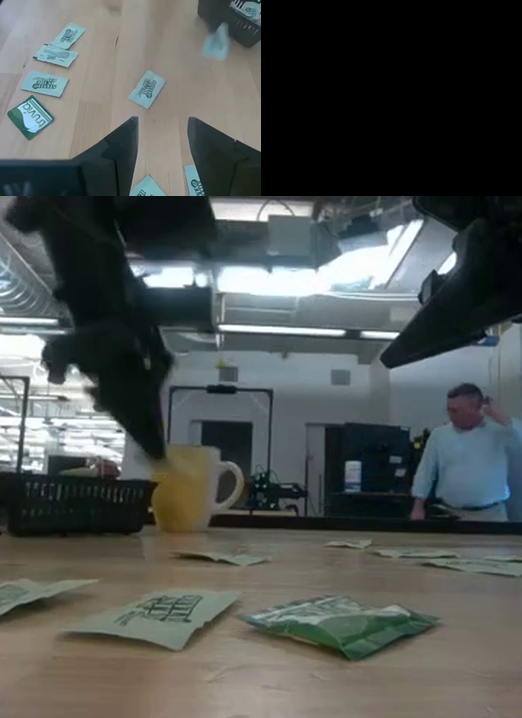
Query: how about the single sachet at (147,88), is it farther than 0.6 m from the camera
Result: No
Query: Which one is more distant from the lens: the spot at (197,60) or the green packet at (30,115)? Answer in a sentence.
Result: From the camera's viewpoint, the farther of the spot at (197,60) and the green packet at (30,115) is the spot at (197,60).
Query: I need the actual distance from the green packet at (30,115) to the single sachet at (147,88), not the on-screen one. (Unit: m) Answer in a sentence.
Result: The Euclidean distance from the green packet at (30,115) to the single sachet at (147,88) measures 0.167 m.
